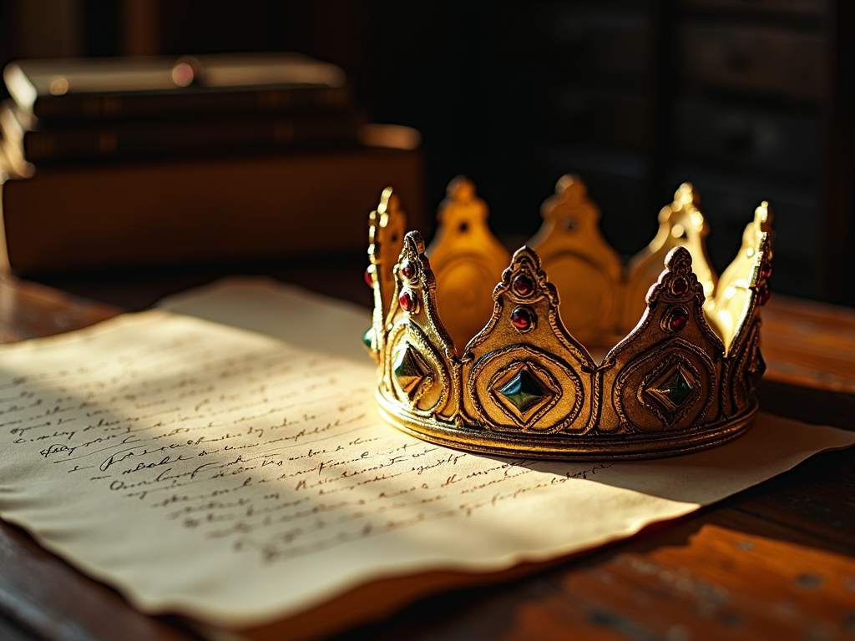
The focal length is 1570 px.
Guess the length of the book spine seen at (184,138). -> 22.9 cm
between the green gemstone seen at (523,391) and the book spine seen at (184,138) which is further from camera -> The book spine
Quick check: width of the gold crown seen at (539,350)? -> 17.7 cm
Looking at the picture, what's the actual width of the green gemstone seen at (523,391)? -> 1.8 cm
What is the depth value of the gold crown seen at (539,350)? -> 70.0 cm
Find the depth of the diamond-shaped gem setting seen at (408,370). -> 72.4 cm
